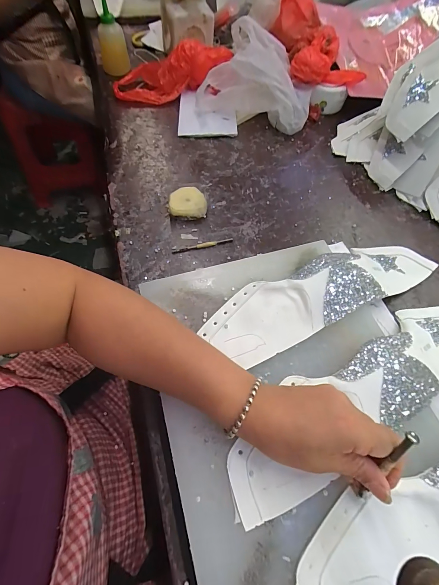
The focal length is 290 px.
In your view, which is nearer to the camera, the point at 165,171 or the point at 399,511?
the point at 399,511

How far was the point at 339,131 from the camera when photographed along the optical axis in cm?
63.8

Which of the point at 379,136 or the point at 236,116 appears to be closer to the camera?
the point at 379,136

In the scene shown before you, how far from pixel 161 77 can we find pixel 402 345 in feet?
2.438

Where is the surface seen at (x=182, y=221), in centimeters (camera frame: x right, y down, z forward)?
(-6.2, -12.1, 48.5)

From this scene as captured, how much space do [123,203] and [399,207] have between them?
500 mm

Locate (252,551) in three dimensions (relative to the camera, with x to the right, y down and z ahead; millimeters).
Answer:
(27, 215, 263)

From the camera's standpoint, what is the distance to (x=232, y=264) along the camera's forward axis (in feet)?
1.307

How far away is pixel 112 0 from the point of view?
920mm

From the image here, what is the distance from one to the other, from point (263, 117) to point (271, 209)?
0.879 ft

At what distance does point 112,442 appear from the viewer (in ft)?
1.417

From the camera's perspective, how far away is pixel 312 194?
0.539 meters

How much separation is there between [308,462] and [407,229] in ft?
1.444

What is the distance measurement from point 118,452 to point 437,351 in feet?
1.463

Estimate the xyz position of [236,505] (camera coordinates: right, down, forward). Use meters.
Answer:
(0.014, 0.185, 0.272)

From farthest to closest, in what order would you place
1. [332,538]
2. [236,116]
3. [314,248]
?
[236,116] > [314,248] > [332,538]

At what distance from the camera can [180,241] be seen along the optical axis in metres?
0.464

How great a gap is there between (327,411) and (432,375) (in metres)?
0.177

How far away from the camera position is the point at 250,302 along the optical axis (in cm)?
36.1

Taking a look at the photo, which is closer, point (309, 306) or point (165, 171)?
point (309, 306)

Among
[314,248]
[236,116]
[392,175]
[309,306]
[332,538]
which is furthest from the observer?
[236,116]

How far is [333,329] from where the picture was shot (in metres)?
0.363

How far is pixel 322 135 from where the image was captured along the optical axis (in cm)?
62.6
